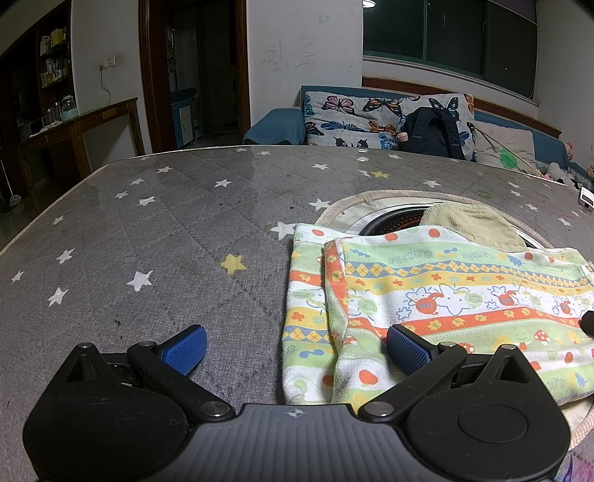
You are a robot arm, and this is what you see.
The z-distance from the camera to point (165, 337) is 147 mm.
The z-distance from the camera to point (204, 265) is 203 mm.
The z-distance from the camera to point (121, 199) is 315 mm.
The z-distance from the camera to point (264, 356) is 140 mm.
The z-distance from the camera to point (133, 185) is 349 mm.
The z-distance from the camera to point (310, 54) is 1660 mm.
